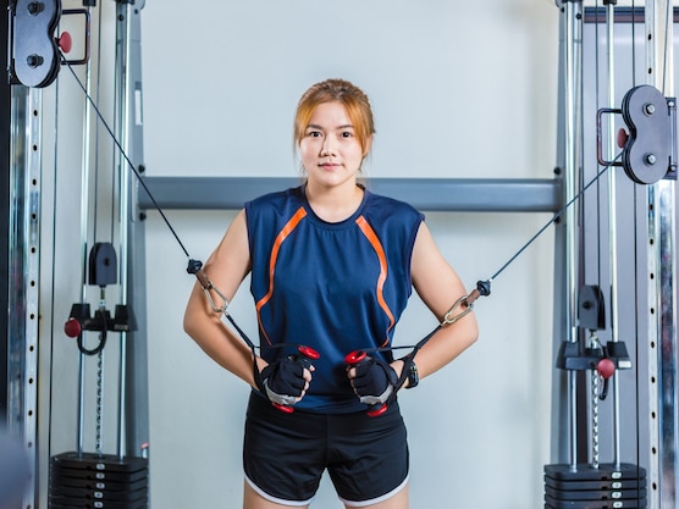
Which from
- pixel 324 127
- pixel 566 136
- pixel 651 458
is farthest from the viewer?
pixel 566 136

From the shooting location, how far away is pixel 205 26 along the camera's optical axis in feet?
8.81

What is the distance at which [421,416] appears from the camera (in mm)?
2728

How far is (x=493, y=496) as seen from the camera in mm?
2725

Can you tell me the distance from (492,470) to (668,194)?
1.12 m

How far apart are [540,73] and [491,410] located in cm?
107

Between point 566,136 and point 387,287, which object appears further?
point 566,136

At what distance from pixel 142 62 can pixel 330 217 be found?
48.6 inches

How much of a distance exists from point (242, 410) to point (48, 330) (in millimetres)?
697

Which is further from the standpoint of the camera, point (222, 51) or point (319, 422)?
point (222, 51)

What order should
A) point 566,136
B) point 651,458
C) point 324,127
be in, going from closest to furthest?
point 324,127
point 651,458
point 566,136

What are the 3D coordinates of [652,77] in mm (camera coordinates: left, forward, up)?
(-751, 2043, 424)

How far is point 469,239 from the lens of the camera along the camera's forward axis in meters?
2.69

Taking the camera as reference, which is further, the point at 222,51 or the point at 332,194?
the point at 222,51

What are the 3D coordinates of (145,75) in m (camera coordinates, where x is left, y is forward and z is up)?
(0.61, 2.70, 0.57)

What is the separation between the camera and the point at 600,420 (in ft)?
8.96

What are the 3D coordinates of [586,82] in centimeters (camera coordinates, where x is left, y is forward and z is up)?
(-78, 270, 54)

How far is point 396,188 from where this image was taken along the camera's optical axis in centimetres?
251

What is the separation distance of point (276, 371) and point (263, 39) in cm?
141

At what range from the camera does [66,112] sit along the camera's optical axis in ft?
8.95

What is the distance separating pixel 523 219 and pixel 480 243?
153 mm

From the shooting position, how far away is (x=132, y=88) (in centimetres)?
253

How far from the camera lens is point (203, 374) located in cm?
275
